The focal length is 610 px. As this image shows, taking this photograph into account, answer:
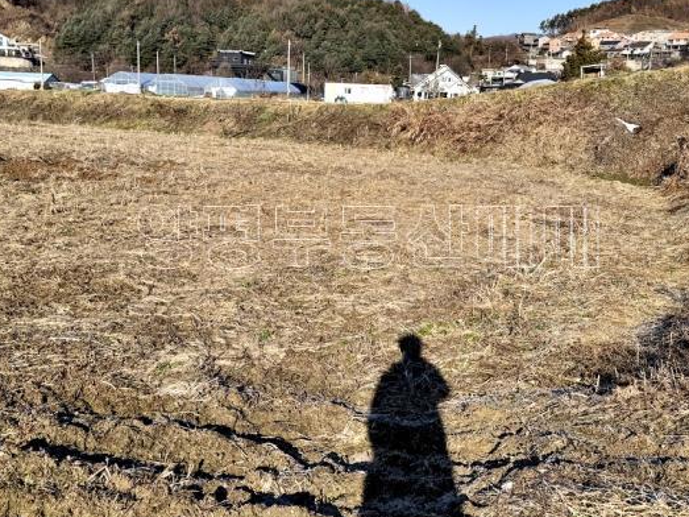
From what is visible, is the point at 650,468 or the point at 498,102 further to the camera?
the point at 498,102

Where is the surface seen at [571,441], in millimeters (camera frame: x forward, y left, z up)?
(3114, -1156, -927)

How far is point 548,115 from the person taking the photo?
17.3 meters

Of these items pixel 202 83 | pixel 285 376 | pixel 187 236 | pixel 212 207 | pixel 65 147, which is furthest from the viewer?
pixel 202 83

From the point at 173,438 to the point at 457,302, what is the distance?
2.86 meters

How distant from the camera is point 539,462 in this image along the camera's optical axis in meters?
2.95

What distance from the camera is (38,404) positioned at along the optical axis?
3.42 m

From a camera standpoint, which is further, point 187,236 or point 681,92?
point 681,92

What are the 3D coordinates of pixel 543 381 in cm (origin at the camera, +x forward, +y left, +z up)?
(387, -126, -78)

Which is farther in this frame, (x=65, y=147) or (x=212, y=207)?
(x=65, y=147)

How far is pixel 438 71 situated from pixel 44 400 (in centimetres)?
5555

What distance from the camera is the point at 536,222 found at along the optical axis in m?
8.67

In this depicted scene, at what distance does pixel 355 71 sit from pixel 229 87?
1122 inches

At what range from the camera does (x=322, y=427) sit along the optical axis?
3.37 metres

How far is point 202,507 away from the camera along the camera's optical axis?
2648mm

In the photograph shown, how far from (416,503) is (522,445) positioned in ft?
2.35

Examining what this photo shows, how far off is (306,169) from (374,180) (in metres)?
1.86

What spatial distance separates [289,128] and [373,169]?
25.5 feet

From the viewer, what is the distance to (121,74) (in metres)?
53.2

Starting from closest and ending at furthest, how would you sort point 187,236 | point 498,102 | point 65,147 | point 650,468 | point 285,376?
point 650,468 → point 285,376 → point 187,236 → point 65,147 → point 498,102

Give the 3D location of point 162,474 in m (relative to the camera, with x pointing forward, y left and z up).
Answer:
(2.85, 0.82, -0.97)

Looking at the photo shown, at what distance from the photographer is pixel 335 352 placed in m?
4.32

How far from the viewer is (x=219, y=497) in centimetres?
274
